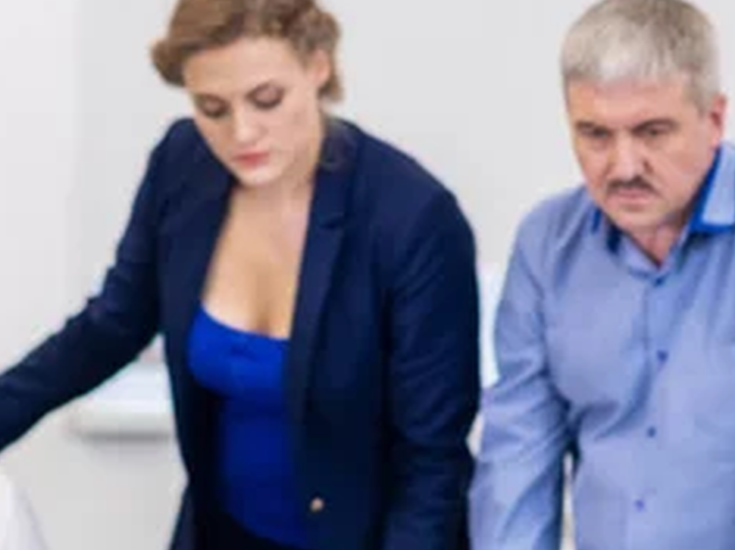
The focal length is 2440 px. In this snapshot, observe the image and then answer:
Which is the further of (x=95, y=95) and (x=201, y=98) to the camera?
(x=95, y=95)

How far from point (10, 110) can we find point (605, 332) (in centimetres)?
255

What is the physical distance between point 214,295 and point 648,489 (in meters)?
0.66

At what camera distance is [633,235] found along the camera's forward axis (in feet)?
9.70

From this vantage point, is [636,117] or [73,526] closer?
[636,117]

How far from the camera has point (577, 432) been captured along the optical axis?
304 centimetres

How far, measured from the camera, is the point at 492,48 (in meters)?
4.83

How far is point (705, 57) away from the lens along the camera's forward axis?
2.87 m

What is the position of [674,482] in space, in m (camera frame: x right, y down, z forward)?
(0.36, 0.25, 2.88)

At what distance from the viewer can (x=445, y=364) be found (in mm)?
3078

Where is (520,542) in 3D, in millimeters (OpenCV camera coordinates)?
(186, 324, 2952)

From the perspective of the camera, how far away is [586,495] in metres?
2.99

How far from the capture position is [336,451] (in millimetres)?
3094

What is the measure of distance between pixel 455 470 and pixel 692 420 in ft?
1.18

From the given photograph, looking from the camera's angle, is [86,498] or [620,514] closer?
[620,514]

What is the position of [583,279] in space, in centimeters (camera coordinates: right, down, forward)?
(26, 1, 299)

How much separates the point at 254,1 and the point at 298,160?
0.72 ft

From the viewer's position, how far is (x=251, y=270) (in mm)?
3191

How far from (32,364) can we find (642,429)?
0.98 m

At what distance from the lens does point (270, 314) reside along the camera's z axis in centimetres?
315

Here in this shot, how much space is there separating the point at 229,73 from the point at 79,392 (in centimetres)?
67
